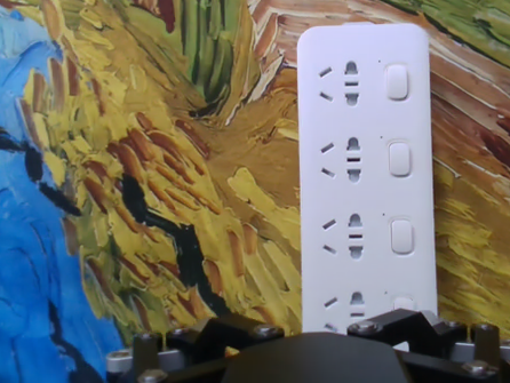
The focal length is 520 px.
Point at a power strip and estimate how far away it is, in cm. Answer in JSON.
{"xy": [364, 177], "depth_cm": 27.9}
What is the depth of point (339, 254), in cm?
27.8
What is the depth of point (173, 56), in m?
0.311
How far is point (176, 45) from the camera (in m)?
0.312
